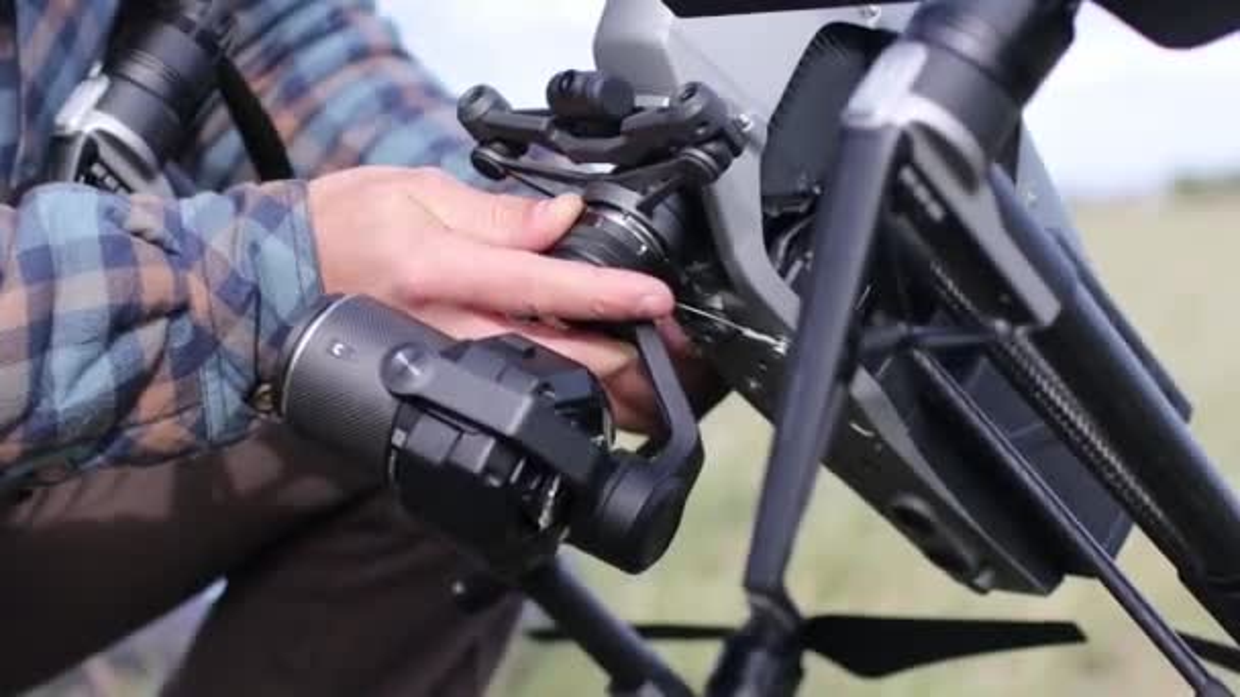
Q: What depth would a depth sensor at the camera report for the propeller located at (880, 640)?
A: The propeller located at (880, 640) sits about 6.0 ft away.
